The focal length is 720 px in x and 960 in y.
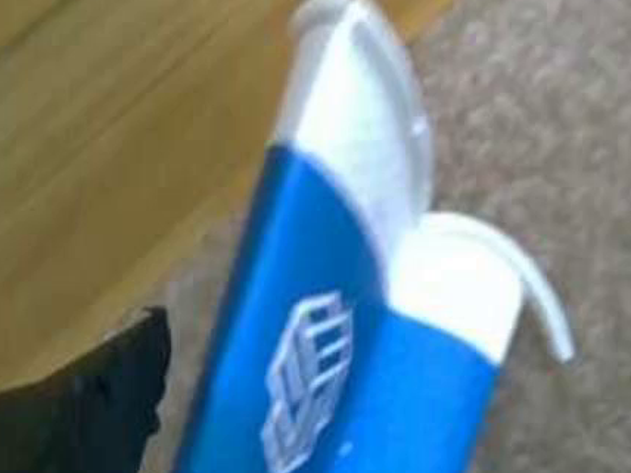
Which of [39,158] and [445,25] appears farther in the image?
[445,25]

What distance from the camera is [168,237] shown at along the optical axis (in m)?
0.219

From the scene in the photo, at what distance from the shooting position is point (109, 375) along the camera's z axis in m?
0.104

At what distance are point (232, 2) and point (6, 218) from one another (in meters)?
0.069

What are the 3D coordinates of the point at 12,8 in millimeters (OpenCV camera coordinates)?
(-63, -35, 164)

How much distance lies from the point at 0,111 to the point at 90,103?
0.020m

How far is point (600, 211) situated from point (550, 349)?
3.8cm

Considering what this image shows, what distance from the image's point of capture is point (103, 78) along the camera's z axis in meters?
0.183

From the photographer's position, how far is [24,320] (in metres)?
0.201

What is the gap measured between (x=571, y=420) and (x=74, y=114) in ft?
0.445

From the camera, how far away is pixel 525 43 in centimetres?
23.2

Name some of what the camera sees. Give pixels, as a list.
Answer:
- blue-white carton [316,457]

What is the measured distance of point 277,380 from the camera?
0.436ft

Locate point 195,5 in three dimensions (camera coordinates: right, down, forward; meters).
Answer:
(-0.029, -0.043, 0.189)

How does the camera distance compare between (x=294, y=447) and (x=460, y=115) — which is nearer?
(x=294, y=447)

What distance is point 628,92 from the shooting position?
0.214m

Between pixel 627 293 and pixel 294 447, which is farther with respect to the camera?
pixel 627 293

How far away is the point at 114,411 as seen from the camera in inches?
4.09
